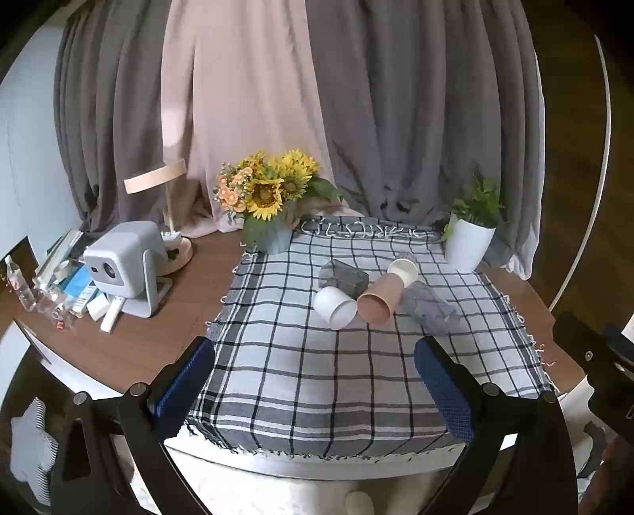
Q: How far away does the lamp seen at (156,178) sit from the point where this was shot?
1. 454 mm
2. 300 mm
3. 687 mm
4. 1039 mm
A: 1
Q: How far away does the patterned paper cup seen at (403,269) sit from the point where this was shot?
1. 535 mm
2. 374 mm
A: 1
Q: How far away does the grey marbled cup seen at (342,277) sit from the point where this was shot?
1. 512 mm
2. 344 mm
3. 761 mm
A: 1
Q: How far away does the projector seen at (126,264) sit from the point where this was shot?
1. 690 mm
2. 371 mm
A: 2
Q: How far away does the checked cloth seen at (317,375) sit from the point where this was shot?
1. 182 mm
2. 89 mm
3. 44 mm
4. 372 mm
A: 4
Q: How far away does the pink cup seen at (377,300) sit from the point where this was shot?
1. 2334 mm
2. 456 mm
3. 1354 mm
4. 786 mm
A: 2
